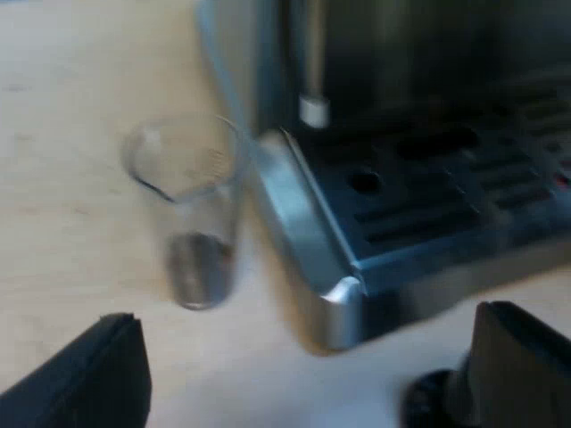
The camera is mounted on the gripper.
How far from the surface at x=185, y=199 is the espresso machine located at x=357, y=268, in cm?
Approximately 9.3 cm.
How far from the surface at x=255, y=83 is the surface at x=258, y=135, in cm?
Approximately 3.5 cm.
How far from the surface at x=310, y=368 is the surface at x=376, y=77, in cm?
Approximately 17.5 cm.
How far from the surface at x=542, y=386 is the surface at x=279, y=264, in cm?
Approximately 25.0 cm.
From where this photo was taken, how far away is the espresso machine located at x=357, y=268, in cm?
I'd estimate 26.8 cm.
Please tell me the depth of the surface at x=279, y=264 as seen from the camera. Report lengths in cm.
About 33.5 cm.
